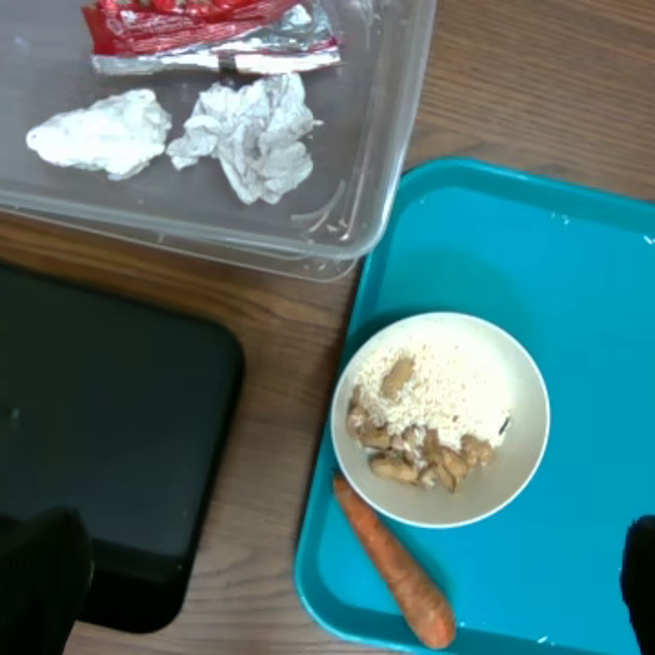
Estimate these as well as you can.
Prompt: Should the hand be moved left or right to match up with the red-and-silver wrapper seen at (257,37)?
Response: Left.

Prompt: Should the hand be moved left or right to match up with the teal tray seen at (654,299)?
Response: Right.

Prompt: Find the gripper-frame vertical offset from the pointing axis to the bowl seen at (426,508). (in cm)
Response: The gripper's vertical error to the bowl seen at (426,508), expressed in its own frame, is 16.8 cm down.

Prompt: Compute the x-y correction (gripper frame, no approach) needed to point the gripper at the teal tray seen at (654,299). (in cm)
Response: The sideways and vertical offset from the gripper's axis to the teal tray seen at (654,299) is 18.5 cm to the right and 7.3 cm down.

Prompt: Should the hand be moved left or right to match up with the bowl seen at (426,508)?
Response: Right.

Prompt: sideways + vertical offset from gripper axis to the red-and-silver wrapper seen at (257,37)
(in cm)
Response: The gripper should go 5.3 cm to the left and 7.4 cm up.

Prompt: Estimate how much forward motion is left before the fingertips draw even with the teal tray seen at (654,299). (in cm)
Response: 26.8 cm more.

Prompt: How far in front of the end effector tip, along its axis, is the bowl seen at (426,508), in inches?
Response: That'd be 7.4 in.

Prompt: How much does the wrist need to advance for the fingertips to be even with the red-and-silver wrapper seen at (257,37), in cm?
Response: Approx. 27.2 cm.

